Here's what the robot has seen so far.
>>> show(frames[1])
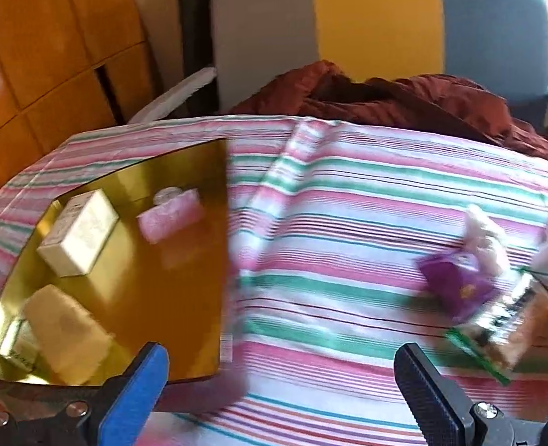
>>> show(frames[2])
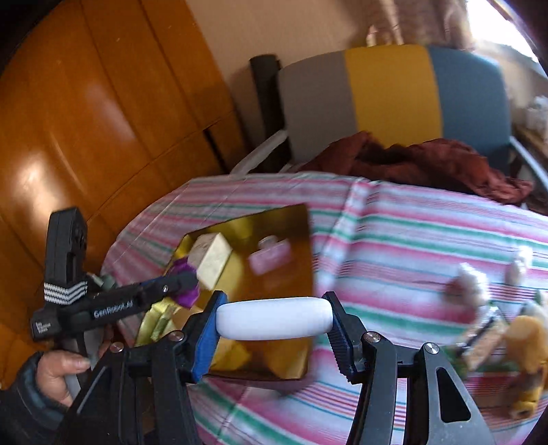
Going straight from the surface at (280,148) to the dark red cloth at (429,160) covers 32.7 inches.
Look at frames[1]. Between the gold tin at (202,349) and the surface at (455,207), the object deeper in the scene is the surface at (455,207).
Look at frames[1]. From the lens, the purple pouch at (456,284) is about 7.6 inches away.
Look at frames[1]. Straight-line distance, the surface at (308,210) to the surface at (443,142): 9.4 inches.
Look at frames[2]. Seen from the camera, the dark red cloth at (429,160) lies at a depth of 16.0 inches.
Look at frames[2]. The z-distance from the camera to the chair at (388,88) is 25.5 inches.
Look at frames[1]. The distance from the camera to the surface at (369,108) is 19.5 inches.
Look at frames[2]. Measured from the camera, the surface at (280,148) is 44.1 inches away.
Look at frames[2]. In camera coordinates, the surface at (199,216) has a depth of 23.4 inches.
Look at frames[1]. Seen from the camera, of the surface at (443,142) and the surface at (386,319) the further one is the surface at (443,142).
